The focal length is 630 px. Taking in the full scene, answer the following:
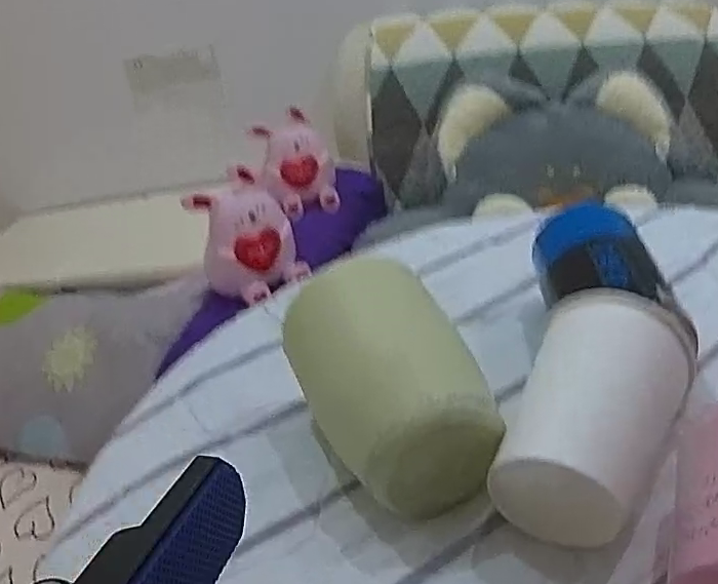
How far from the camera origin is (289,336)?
294mm

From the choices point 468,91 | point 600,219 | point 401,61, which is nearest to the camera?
point 600,219

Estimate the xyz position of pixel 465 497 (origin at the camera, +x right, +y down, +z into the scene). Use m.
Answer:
(0.041, 0.084, 0.247)

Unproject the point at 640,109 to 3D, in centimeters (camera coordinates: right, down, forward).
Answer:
(41.0, -27.5, 84.7)

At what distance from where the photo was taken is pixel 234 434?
319mm

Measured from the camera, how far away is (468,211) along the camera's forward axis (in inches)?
35.51

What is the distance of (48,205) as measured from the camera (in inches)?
62.37

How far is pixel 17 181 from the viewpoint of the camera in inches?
61.62

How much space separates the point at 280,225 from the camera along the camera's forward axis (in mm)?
730

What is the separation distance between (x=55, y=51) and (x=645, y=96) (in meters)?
1.313

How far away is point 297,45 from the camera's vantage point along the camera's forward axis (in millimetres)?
1218

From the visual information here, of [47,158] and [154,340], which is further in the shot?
[47,158]

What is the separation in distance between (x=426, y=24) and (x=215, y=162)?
59.0cm

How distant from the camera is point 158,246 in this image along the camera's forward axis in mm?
1218

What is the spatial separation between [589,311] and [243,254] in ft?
1.682

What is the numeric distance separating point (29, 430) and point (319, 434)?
893 mm

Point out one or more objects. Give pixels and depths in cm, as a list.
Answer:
- grey plush toy (556, 146): 85.6 cm
- blue cap (573, 229): 31.8 cm
- matte pale green cup (387, 388): 24.0 cm
- white paper cup (598, 424): 20.6 cm

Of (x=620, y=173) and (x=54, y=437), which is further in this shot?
(x=54, y=437)
